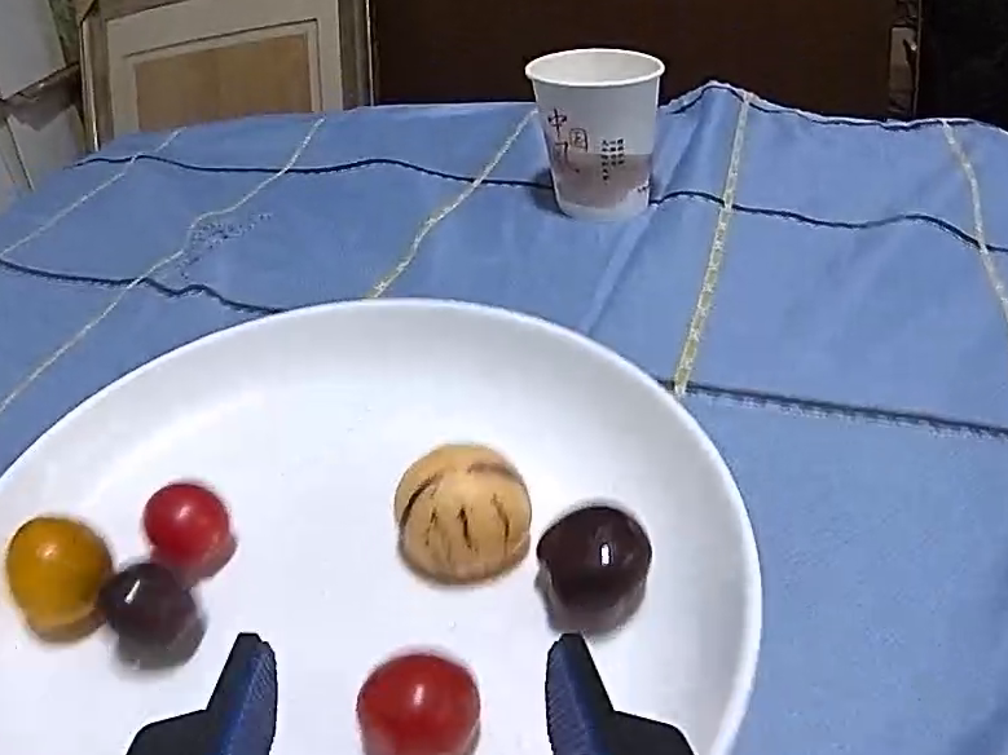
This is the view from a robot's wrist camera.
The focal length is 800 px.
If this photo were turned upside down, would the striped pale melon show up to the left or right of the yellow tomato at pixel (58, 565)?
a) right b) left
b) left

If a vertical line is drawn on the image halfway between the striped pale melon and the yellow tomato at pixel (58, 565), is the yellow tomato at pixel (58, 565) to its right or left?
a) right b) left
b) left

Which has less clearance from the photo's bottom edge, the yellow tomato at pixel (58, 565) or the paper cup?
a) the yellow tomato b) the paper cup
a) the yellow tomato

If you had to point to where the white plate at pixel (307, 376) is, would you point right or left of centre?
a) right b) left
b) left

